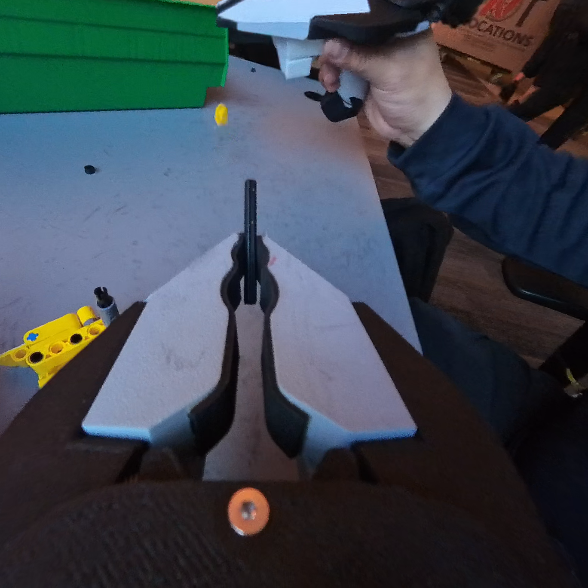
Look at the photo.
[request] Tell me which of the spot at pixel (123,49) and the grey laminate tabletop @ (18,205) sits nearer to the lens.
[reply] the grey laminate tabletop @ (18,205)
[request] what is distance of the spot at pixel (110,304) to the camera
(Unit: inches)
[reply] 5.5 inches
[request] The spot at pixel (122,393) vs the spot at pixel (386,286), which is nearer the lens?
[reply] the spot at pixel (122,393)
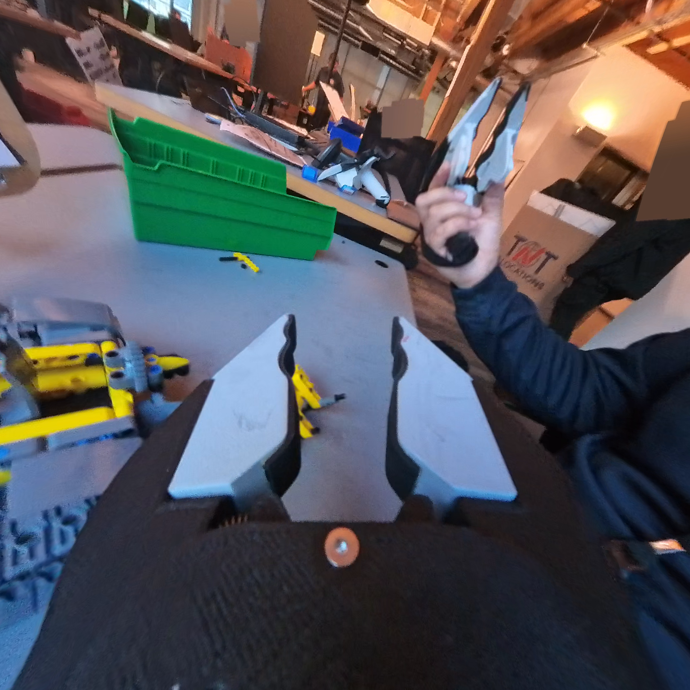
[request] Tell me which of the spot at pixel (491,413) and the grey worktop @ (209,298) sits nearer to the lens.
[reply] the spot at pixel (491,413)
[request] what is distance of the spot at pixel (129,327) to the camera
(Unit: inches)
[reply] 10.3 inches
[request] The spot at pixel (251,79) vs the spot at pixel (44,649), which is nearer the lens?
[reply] the spot at pixel (44,649)
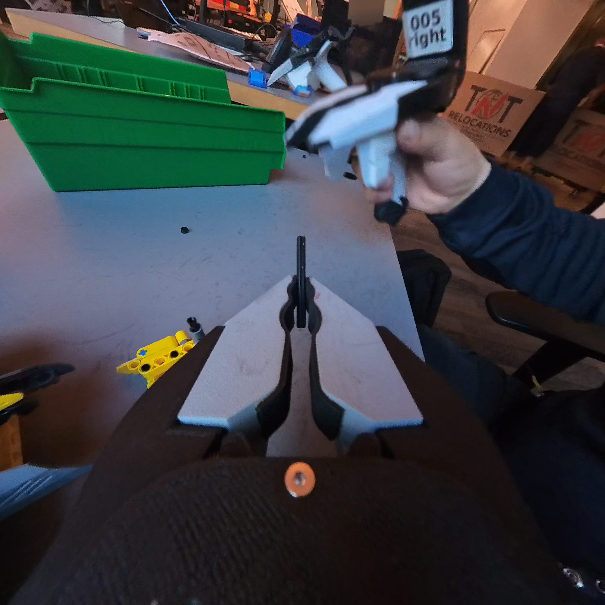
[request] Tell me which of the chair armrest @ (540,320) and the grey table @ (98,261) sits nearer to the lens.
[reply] the grey table
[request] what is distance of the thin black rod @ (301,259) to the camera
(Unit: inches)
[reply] 4.9 inches
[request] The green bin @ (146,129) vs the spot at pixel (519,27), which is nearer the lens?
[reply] the green bin @ (146,129)
